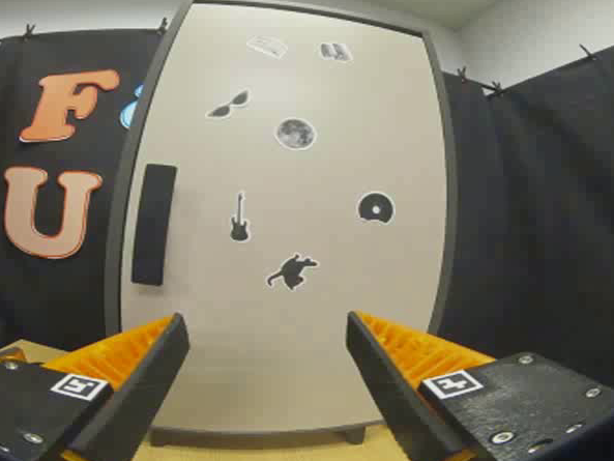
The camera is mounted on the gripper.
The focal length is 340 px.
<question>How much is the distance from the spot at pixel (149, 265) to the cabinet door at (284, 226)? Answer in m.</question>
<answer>0.146 meters</answer>
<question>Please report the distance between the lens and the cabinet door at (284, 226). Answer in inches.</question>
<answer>13.5 inches</answer>
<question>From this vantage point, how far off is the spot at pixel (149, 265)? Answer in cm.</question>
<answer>29.9 centimeters</answer>
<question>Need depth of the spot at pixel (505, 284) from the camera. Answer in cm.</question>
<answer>107.8 centimeters</answer>
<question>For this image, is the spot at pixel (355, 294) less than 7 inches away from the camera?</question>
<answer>no</answer>
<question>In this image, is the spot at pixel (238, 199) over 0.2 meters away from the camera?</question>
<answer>yes</answer>
